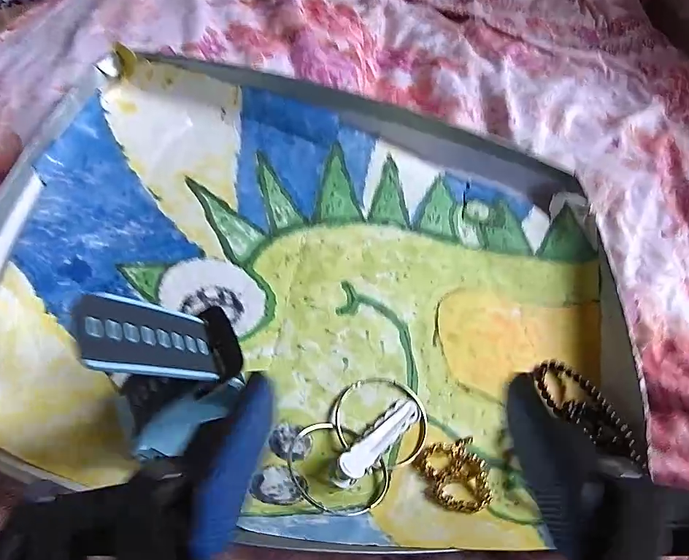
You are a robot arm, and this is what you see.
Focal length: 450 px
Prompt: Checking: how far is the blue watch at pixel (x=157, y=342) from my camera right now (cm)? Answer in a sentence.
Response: The blue watch at pixel (x=157, y=342) sits 11.1 centimetres from the camera.

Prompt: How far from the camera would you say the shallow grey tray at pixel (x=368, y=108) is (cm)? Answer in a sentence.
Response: The picture puts the shallow grey tray at pixel (x=368, y=108) at a depth of 28.2 centimetres.

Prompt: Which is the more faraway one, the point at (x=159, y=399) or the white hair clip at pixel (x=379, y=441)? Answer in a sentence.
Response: Between the point at (x=159, y=399) and the white hair clip at pixel (x=379, y=441), the one lying at greater depth is the white hair clip at pixel (x=379, y=441).

